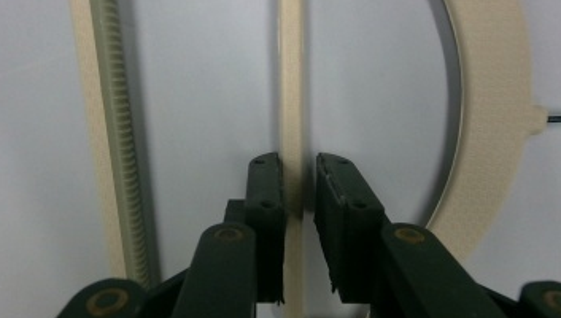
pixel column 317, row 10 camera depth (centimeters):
9.9
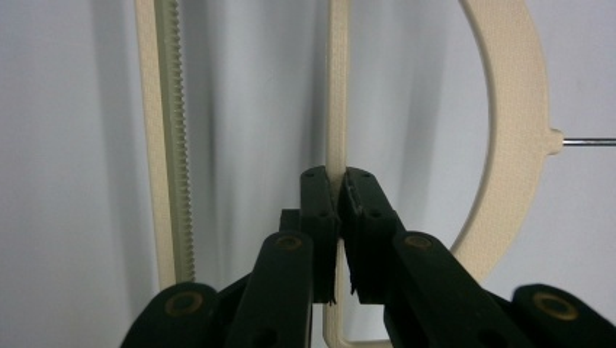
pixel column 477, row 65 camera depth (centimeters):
19.3
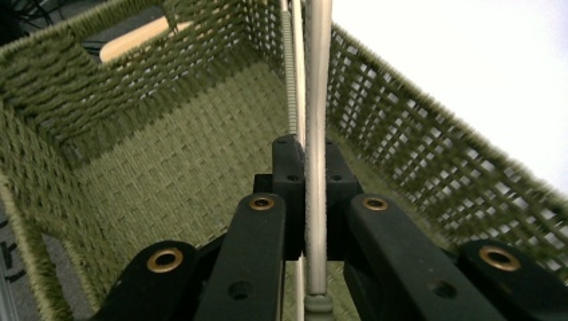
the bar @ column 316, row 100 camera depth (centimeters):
7.4
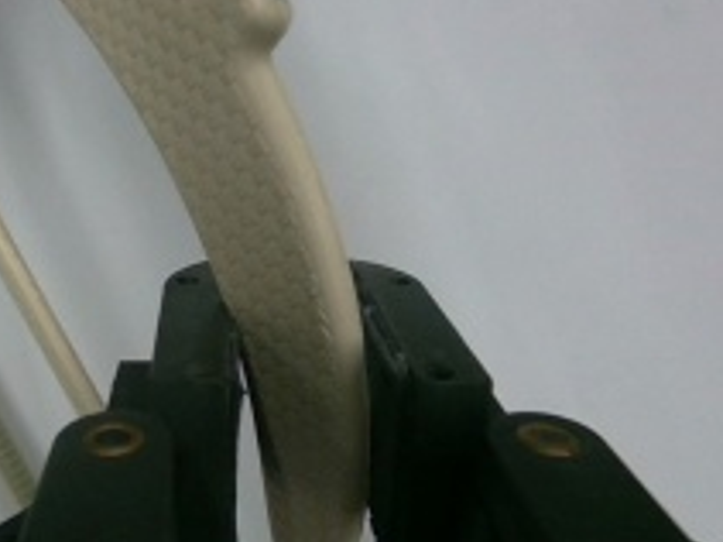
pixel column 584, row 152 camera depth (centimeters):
24.8
